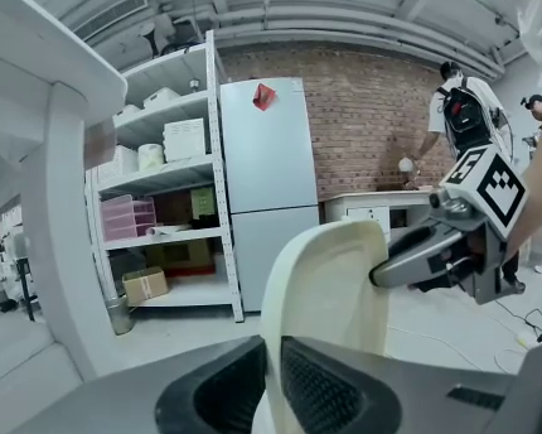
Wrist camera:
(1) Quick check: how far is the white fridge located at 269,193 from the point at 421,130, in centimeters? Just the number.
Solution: 198.8
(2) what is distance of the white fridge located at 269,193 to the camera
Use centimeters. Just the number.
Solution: 112.7
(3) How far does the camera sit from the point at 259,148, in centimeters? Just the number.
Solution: 112.0
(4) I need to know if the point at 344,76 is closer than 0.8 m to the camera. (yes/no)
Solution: no
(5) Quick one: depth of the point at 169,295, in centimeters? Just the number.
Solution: 115.7
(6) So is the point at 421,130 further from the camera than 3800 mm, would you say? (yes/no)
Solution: no
